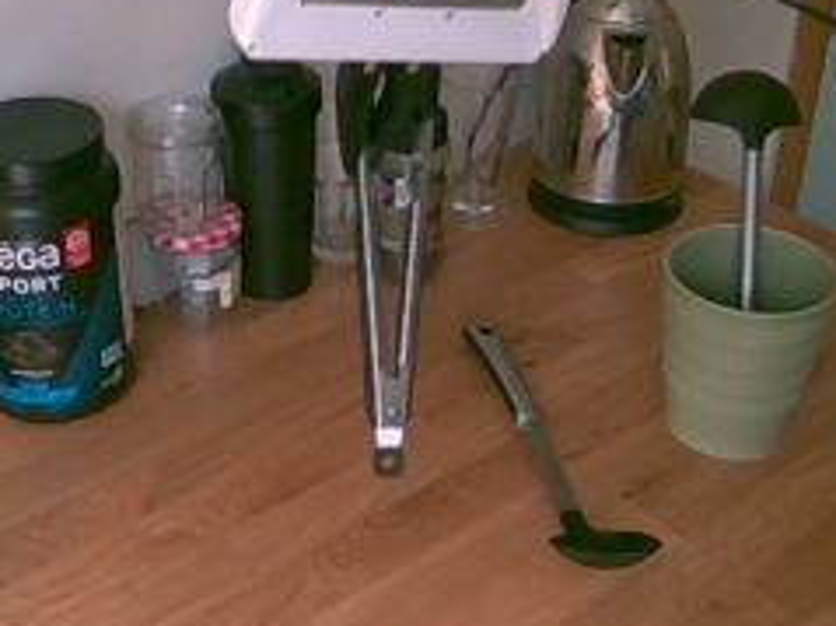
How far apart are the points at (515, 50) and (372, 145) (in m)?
0.107
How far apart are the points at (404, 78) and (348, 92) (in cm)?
3.5
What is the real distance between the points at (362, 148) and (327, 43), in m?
0.097
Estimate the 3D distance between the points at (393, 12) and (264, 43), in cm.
7.7
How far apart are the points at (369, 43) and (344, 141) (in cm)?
8.7
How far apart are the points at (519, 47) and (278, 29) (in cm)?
15.5
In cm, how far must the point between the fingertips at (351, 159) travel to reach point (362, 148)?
2.2
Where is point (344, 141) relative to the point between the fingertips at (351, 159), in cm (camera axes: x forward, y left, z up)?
-2.0, 0.5, 1.0
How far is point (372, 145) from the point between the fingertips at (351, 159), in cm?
2.5
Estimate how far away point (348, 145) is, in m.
0.879
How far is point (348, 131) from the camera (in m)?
0.872
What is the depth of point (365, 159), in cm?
89.1
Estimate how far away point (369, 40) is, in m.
0.814
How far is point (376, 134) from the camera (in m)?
0.878
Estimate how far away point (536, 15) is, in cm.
83.3
